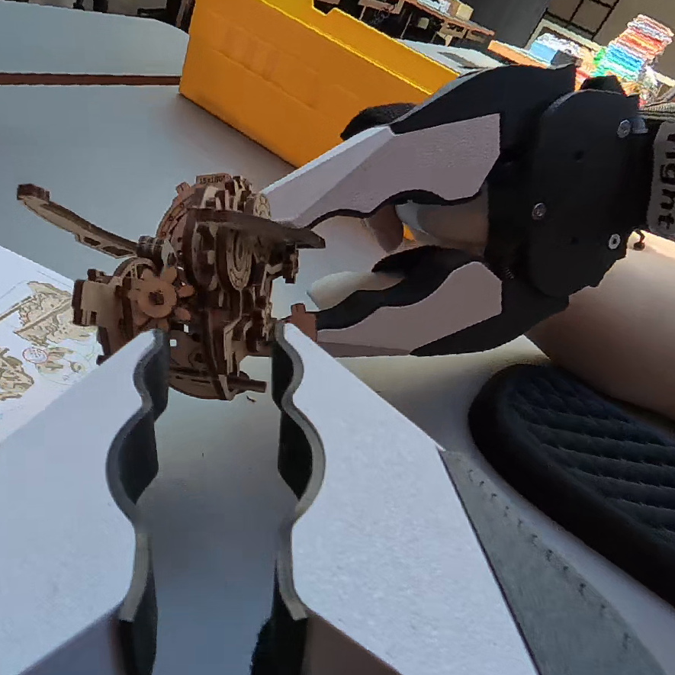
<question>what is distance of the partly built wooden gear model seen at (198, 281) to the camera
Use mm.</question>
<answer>The depth of the partly built wooden gear model seen at (198, 281) is 151 millimetres.</answer>
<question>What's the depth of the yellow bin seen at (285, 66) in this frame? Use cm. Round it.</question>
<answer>Seen from the camera, the yellow bin seen at (285, 66) lies at a depth of 53 centimetres.</answer>
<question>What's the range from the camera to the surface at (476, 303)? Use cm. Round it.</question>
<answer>From where the picture was taken, the surface at (476, 303) is about 24 centimetres away.</answer>
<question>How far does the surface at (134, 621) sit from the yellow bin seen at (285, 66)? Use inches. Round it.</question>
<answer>A string stretched from the yellow bin seen at (285, 66) to the surface at (134, 621) would measure 21 inches.</answer>
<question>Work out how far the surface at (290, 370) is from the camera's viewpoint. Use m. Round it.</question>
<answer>Seen from the camera, the surface at (290, 370) lies at a depth of 0.12 metres.</answer>
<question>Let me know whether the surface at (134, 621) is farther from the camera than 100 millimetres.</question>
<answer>No</answer>
